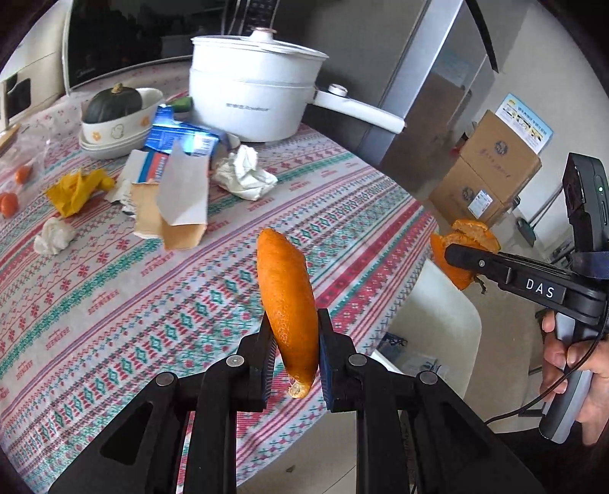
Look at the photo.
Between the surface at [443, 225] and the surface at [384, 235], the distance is 0.983 metres.
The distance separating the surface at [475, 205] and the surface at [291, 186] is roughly 1.032 metres.
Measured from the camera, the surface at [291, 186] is 0.315 metres away.
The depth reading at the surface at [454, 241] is 0.157 metres.
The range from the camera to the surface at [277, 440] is 0.143 metres.
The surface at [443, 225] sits 1.042 metres from the camera.
